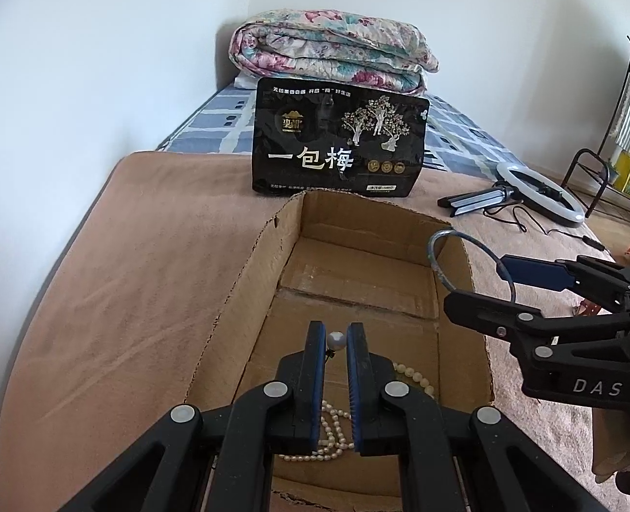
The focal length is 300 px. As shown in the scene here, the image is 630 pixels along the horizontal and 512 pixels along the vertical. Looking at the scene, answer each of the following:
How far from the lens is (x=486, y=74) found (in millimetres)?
1254

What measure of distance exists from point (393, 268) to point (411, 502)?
27.8 centimetres

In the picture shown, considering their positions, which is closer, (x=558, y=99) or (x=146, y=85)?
(x=146, y=85)

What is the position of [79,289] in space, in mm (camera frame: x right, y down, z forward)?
(-242, 34, 237)

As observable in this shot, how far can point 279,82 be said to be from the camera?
311mm

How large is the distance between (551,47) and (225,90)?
187.8 centimetres

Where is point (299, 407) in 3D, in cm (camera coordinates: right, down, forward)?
(-0.5, 3.9, 7.0)

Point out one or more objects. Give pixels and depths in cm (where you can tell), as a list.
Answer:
- pearl earring [336,340]
- black snack bag [340,143]: 36.5 cm
- small pearl strand [328,439]
- folded quilt [333,53]: 84.8 cm
- open cardboard box [255,284]: 22.6 cm

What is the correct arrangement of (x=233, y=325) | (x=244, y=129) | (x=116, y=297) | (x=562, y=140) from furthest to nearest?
(x=562, y=140)
(x=244, y=129)
(x=116, y=297)
(x=233, y=325)

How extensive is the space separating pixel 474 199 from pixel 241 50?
2.777ft

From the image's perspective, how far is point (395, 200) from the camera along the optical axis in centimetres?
42.5

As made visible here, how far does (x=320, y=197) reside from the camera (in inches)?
11.76

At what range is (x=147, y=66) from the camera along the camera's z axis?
0.412 m

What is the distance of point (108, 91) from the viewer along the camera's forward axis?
1.041ft

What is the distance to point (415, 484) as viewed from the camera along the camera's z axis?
0.042 m

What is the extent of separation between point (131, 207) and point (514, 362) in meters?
0.478

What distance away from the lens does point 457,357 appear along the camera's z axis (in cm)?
20.5

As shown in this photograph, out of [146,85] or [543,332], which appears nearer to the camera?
[543,332]
